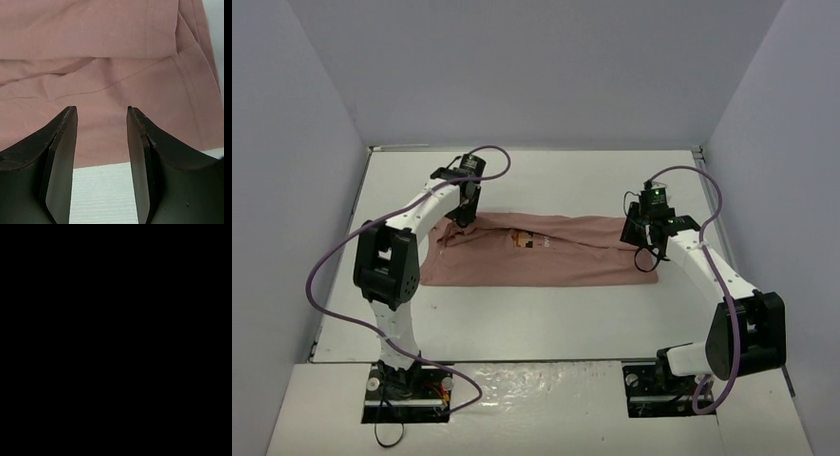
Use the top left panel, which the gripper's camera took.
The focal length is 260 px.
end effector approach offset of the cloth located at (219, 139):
3cm
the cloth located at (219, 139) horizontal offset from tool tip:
11cm right
